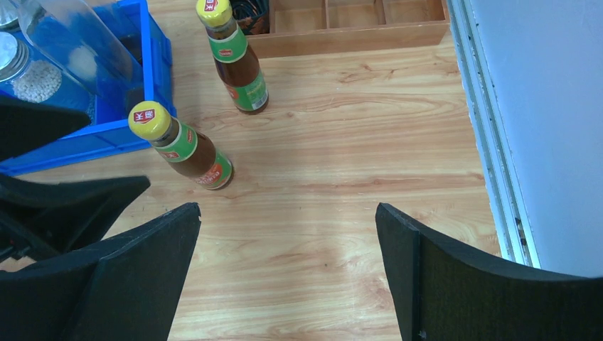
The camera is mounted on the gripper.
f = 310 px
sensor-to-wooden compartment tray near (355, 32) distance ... 440 mm
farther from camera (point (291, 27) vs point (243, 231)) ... Point (291, 27)
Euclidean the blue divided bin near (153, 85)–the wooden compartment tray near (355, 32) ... 289 mm
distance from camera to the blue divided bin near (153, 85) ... 392 mm
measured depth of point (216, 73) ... 486 mm
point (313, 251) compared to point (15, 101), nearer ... Point (15, 101)
